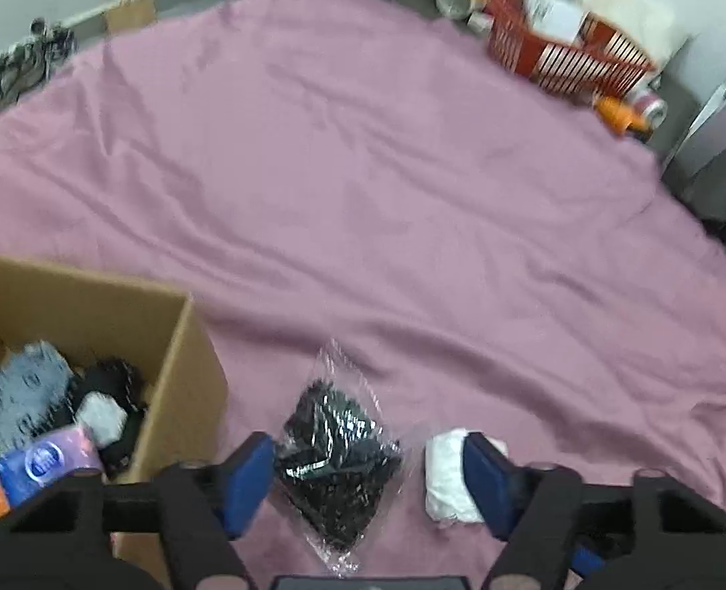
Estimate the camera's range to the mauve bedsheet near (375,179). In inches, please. I'd say 14.1 in.
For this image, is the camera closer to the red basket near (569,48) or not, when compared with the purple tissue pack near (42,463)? No
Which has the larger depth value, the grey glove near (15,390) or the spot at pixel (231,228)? The spot at pixel (231,228), by depth.
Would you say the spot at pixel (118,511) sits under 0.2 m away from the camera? Yes
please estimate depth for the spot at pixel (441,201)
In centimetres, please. That's 35.6 cm.
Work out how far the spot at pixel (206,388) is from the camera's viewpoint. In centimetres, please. Close to 20.6 cm.
